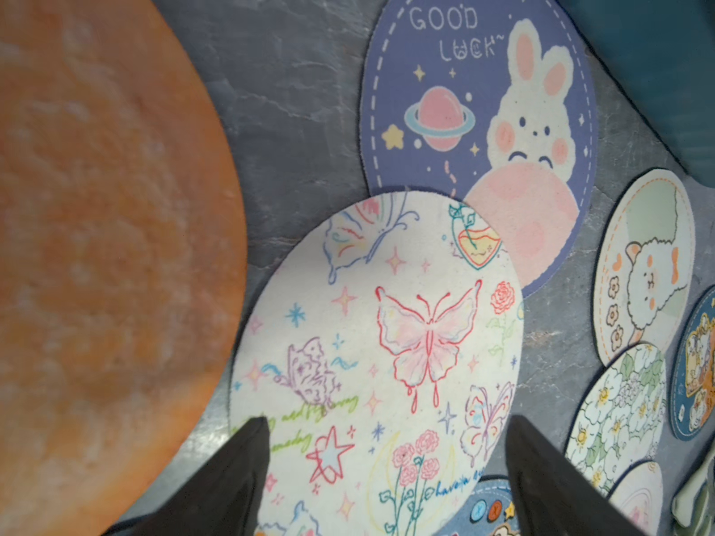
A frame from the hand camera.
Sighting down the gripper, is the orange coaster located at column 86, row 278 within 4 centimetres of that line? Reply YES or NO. NO
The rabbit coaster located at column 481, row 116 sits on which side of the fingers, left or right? Right
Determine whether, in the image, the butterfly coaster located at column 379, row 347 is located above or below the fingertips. Above
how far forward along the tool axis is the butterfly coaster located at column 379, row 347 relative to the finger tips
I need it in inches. 2.1 inches
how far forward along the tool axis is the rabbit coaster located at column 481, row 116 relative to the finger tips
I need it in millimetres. 114 millimetres
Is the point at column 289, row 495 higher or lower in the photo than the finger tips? Lower
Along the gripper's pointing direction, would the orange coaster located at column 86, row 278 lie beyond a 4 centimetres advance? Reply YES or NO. NO
